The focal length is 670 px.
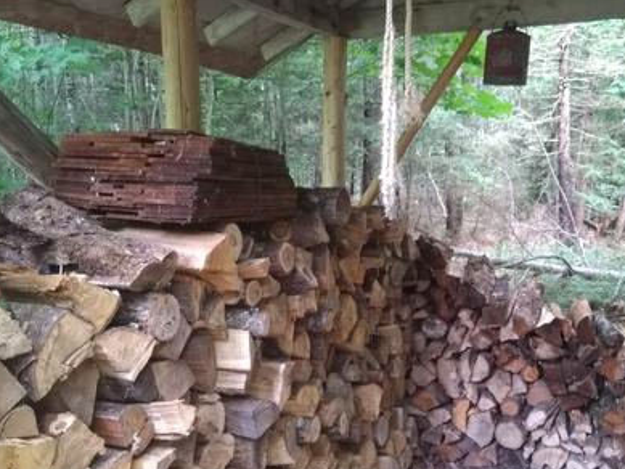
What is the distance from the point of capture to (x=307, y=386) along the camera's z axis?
8.94 feet

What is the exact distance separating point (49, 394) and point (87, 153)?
82 centimetres

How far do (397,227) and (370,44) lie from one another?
10.2 feet

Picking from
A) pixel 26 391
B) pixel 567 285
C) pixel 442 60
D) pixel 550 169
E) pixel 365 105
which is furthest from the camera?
pixel 550 169

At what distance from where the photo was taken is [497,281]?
13.4ft

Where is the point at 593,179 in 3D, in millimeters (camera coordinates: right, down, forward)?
(6085, -1196, 14349)

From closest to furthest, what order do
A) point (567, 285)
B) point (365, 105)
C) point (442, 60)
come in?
point (442, 60)
point (567, 285)
point (365, 105)

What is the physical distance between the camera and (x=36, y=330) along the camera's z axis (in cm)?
163

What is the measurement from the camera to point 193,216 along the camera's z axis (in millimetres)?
2028

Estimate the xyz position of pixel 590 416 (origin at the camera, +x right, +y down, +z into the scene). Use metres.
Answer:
(1.68, 1.10, 3.91)

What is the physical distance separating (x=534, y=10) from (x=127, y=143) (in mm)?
2760

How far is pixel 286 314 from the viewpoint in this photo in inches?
99.1

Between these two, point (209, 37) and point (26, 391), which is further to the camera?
point (209, 37)

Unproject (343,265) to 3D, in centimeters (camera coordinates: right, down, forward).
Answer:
(14, 14, 302)

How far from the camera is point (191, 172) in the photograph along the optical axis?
204 cm

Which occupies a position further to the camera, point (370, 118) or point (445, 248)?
point (370, 118)

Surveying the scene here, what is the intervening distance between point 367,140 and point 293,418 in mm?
7020

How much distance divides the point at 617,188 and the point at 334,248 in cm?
1322

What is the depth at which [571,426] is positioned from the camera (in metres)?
3.90

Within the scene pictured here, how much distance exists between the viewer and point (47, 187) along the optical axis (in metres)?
2.45

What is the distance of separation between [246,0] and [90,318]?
85.4 inches

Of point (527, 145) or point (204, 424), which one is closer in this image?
point (204, 424)

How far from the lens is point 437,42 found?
593 cm
